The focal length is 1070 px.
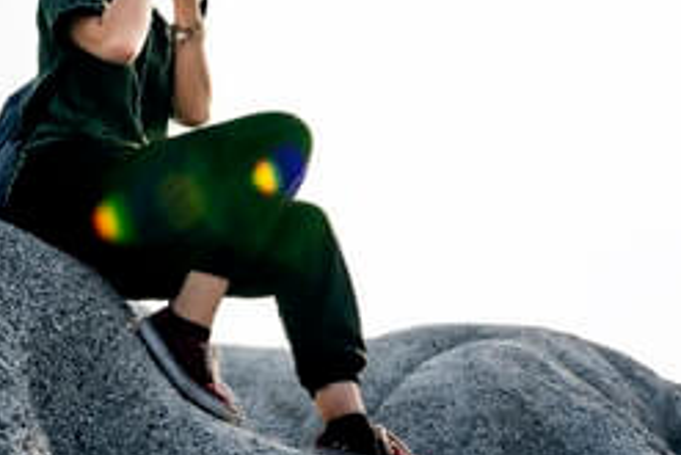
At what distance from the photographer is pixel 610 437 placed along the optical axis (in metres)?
12.5

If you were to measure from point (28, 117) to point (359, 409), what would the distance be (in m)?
2.25

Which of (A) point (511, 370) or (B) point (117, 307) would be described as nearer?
(B) point (117, 307)

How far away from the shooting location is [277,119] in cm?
528

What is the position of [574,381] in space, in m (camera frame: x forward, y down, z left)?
(13.90, 2.00, -3.06)

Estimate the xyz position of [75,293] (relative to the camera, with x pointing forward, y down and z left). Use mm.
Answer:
(5336, 305, 1260)

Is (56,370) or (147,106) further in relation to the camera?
(147,106)

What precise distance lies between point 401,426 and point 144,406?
7334 mm

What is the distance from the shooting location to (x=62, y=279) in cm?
531

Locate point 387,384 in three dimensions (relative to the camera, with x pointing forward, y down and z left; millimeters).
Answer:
(15557, 2223, -695)

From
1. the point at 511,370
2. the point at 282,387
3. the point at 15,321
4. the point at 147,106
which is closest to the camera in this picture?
the point at 15,321

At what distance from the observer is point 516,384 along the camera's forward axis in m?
12.9

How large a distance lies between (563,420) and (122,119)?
8.40 m

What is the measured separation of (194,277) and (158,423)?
744 mm

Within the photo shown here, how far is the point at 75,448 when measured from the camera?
4.92 meters

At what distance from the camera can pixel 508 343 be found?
14370 millimetres

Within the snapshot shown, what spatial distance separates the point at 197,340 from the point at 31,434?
47.4 inches

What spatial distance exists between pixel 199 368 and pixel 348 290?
2.80 ft

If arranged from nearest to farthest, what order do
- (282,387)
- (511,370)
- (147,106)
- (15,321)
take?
(15,321), (147,106), (511,370), (282,387)

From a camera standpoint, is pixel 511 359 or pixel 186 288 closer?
pixel 186 288

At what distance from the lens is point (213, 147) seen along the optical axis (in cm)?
520

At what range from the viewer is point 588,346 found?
1657 centimetres

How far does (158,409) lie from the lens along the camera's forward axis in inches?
209
